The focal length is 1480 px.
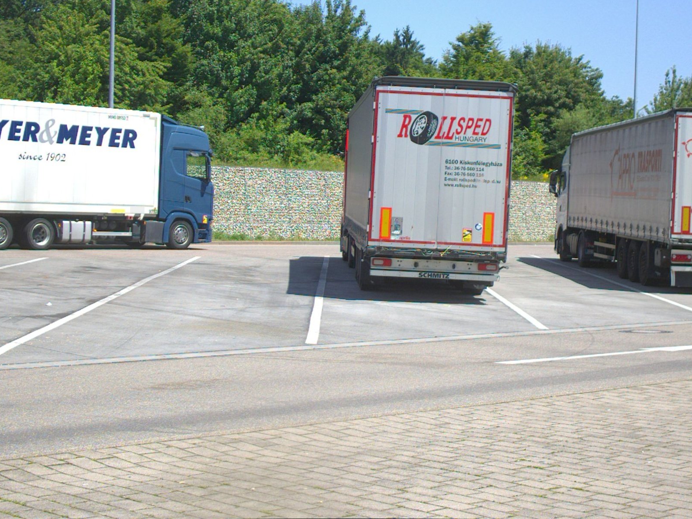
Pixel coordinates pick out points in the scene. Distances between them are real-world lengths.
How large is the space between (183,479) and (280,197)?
1813 inches

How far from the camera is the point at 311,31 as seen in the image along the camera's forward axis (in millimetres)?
60039

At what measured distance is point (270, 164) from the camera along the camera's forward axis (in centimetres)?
5516

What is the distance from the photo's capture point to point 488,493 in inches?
308

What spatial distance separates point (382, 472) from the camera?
8386 mm

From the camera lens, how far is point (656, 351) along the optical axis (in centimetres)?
1855

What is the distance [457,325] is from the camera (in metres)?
22.7

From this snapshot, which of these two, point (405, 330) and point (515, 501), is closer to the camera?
point (515, 501)

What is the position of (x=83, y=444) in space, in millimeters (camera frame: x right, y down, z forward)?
(-1751, 1227, 9898)

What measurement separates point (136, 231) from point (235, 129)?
13.6 meters

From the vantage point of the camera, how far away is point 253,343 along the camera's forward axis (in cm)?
1874

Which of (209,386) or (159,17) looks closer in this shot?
(209,386)

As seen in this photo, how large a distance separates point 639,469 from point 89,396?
5.66 metres

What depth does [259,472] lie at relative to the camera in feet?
27.0

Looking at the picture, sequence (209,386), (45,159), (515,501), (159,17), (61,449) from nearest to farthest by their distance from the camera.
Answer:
(515,501) < (61,449) < (209,386) < (45,159) < (159,17)

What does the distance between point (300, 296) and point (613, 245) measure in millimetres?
16155

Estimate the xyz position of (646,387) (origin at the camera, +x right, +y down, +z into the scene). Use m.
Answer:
(2.58, 1.09, 12.71)

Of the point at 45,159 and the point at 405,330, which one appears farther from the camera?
the point at 45,159

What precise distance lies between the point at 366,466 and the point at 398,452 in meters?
0.56

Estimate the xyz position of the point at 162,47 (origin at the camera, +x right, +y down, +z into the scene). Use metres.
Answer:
(-7.31, -8.39, 59.02)

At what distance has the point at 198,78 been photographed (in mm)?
55773

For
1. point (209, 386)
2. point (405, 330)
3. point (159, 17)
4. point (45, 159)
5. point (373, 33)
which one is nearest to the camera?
point (209, 386)

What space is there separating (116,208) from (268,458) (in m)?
34.3
